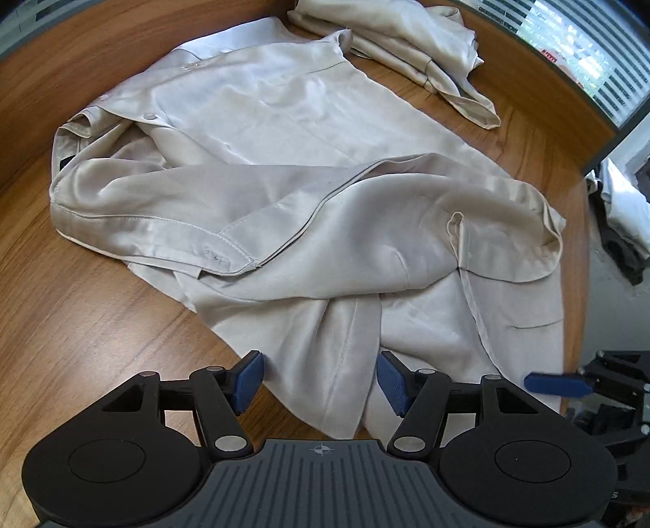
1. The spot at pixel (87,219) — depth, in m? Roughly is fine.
0.18
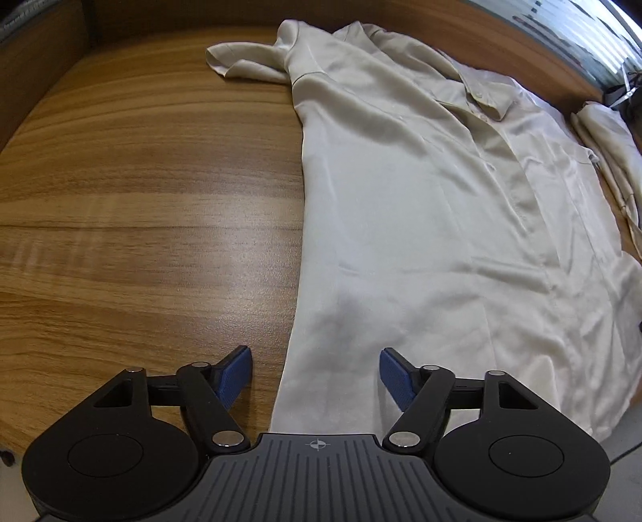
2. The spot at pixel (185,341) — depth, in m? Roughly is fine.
0.17
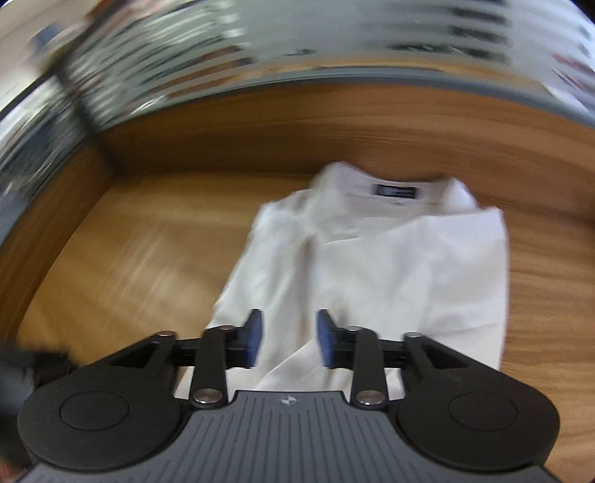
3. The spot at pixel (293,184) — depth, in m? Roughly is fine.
0.35
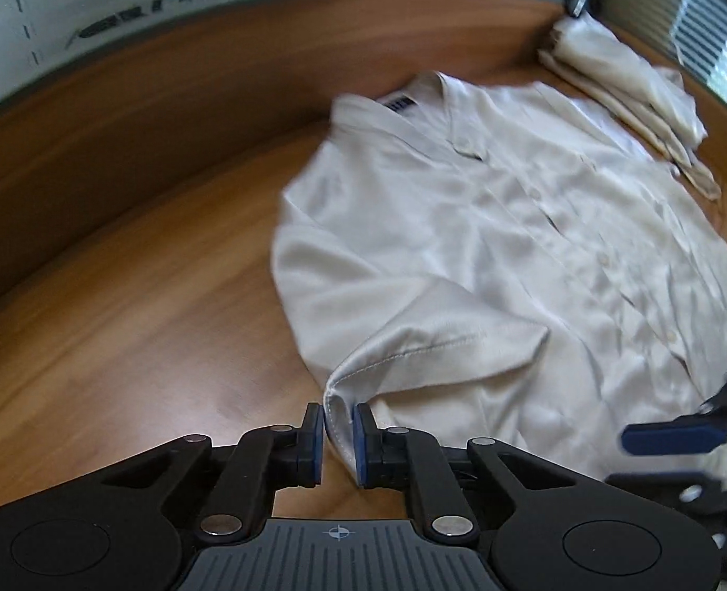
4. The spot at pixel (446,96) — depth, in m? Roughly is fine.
0.39
